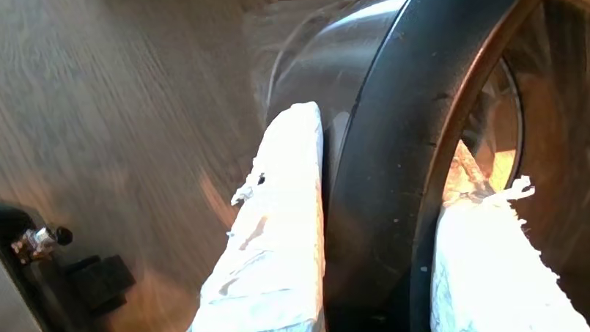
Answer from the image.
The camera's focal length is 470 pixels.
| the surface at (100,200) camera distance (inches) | 30 |
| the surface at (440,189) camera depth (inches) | 4 |
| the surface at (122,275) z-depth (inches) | 28 |
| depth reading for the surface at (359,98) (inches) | 4 |
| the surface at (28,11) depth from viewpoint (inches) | 31 |
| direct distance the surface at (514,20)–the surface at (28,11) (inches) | 34 |
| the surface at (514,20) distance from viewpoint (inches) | 4 |
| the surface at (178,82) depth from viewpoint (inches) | 30 |
